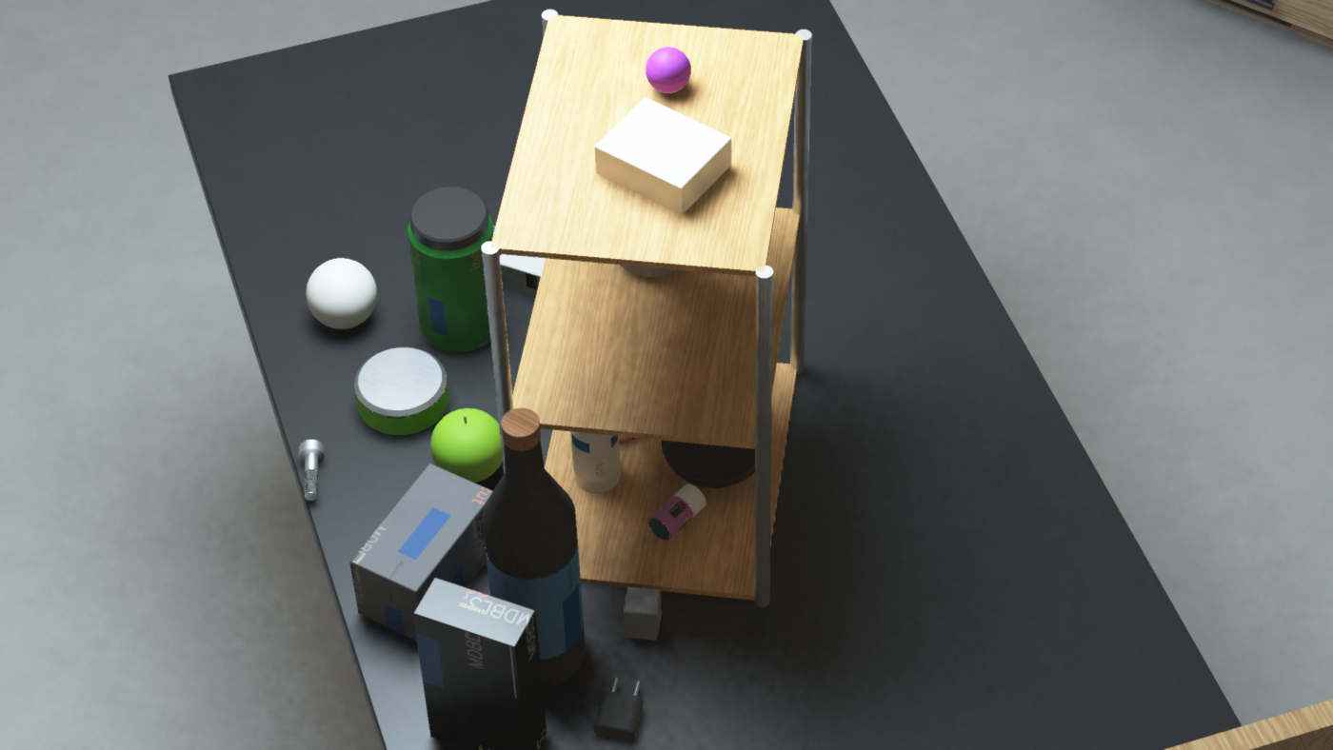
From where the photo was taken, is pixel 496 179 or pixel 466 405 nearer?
pixel 466 405

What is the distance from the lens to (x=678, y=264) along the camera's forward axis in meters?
2.188

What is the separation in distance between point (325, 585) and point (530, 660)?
1.240 meters

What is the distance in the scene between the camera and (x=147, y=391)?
371.7 centimetres

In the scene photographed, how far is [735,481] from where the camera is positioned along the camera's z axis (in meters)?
2.538

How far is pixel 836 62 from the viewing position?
9.684 ft

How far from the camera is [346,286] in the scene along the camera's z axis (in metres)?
2.668

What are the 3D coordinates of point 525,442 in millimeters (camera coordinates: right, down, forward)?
(-110, 52, 2229)

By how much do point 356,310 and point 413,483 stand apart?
0.253 metres

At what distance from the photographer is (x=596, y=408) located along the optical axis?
7.750 feet

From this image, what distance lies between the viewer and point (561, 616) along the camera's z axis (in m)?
2.370

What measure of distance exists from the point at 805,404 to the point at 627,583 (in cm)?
26.6

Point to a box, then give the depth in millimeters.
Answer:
(421, 547), 2442 millimeters

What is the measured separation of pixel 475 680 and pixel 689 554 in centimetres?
28.7

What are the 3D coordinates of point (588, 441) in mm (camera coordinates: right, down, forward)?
(-68, 58, 2513)

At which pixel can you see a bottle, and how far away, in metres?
(536, 547), 2.293 metres

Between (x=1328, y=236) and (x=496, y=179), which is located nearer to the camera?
(x=496, y=179)

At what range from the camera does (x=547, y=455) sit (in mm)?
2596

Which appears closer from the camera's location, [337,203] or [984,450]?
[984,450]
